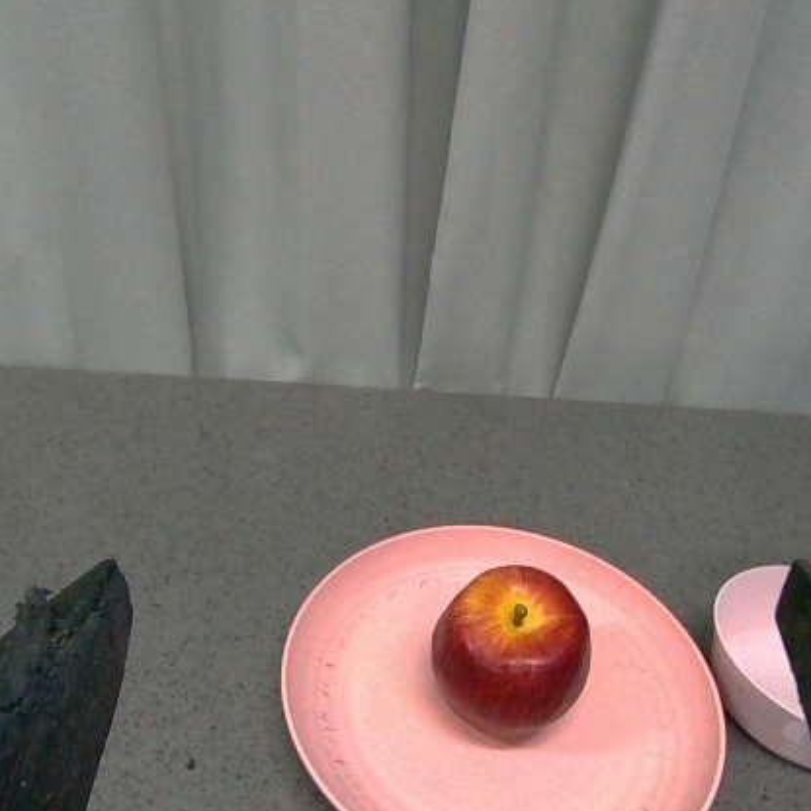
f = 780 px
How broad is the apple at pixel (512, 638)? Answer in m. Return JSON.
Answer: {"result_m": 0.083}
